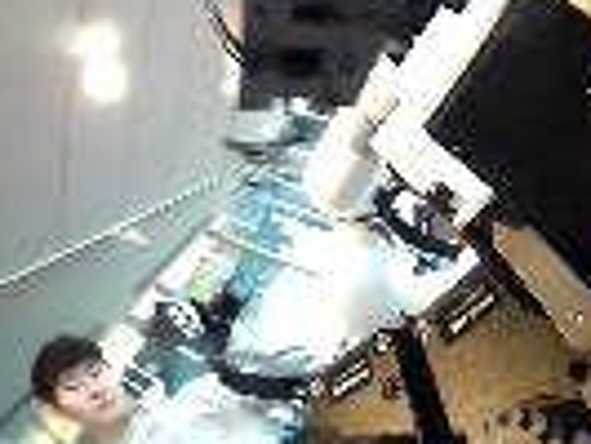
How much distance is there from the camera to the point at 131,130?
2.010m

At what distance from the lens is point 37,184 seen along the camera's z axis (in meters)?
1.512

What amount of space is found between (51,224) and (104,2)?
1291 mm

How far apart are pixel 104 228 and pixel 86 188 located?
37.6 cm

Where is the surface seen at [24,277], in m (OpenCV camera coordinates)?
(-1.515, 0.423, 1.632)

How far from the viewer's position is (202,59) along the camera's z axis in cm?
238.1

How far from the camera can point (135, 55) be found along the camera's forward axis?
1.748 m

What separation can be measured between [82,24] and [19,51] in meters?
0.375

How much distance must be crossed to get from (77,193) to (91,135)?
1.191 ft

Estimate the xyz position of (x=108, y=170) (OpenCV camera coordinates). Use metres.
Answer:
(-1.200, -0.272, 1.983)

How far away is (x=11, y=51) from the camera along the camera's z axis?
41.24 inches

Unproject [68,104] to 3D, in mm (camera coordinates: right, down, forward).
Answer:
(-1209, -549, 1482)

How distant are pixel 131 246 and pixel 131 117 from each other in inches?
41.11

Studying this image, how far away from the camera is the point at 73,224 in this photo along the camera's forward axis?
1868 mm

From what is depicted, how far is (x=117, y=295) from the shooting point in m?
2.555

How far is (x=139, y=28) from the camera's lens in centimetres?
167.8

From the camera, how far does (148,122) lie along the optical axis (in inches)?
84.31
